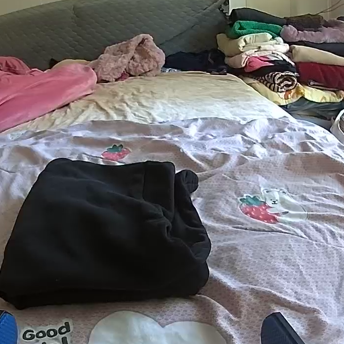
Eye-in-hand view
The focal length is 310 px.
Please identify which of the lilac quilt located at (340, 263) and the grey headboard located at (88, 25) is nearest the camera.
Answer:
the lilac quilt
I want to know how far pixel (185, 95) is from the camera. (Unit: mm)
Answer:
1160 mm
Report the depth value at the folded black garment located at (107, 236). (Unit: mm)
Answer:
259 mm
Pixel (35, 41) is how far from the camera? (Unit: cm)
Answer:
191.0 cm
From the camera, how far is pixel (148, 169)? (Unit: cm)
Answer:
38.6 cm
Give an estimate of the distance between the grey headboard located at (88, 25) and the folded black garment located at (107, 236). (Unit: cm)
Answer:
206.7 cm
